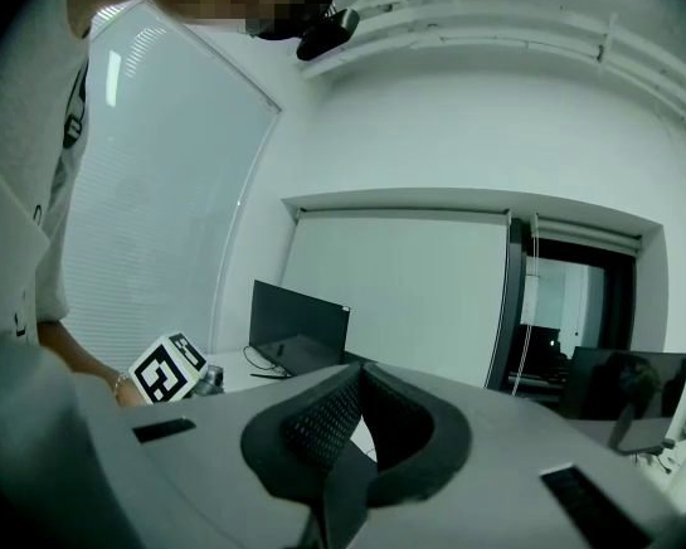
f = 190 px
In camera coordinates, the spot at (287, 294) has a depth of 828 millimeters.
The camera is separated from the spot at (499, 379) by 671 millimeters.
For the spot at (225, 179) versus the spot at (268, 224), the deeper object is the spot at (268, 224).
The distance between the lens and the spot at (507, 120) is 613 millimeters.
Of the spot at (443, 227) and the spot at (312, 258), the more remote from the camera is the spot at (312, 258).
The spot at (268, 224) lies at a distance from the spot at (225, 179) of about 404 millimeters.
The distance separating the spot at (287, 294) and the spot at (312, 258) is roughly 476 millimeters.
